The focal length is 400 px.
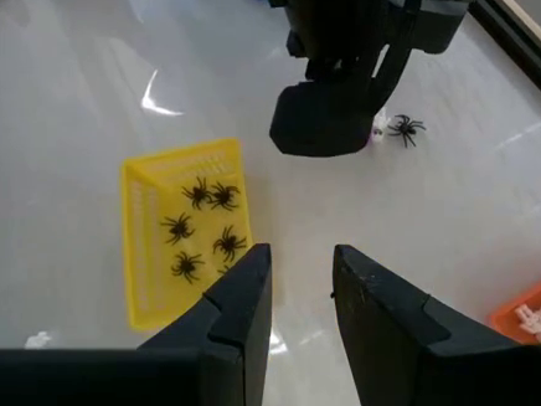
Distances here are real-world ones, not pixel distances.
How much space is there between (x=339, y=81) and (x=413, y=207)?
164 millimetres

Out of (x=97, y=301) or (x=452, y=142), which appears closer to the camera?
(x=452, y=142)

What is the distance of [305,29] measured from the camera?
0.830 ft

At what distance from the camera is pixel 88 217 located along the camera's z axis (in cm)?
42.6

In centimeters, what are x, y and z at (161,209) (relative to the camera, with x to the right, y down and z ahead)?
(-10.9, 0.6, 40.6)

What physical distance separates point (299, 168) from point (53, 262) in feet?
0.898

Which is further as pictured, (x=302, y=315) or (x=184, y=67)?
(x=184, y=67)

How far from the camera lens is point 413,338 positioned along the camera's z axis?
6.2 centimetres

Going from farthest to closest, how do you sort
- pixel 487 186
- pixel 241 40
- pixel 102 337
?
pixel 241 40
pixel 102 337
pixel 487 186

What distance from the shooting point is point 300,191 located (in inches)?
15.41

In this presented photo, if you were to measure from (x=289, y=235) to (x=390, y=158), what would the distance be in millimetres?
120

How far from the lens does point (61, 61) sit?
479mm

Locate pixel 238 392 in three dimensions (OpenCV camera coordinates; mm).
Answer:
(-4, 25, 53)

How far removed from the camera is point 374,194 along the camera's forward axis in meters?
0.378

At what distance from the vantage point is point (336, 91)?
9.78 inches

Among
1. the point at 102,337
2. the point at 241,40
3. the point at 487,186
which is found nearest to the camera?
the point at 487,186

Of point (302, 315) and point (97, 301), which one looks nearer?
point (302, 315)

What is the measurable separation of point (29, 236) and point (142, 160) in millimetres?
174

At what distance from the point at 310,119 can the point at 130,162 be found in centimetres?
19.5

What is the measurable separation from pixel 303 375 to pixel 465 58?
336 mm

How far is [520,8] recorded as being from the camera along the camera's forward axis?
1.276 feet

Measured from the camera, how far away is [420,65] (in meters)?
0.397

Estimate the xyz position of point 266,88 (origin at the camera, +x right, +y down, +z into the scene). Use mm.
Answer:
(-5, -120, 422)
